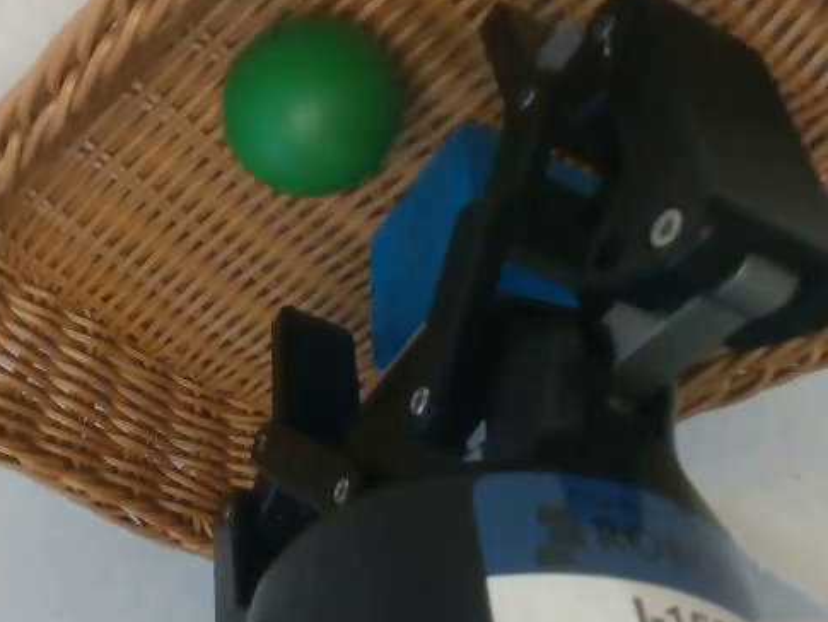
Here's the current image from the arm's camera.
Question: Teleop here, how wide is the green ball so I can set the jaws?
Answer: about 4.4 centimetres

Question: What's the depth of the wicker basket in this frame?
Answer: about 34.8 centimetres

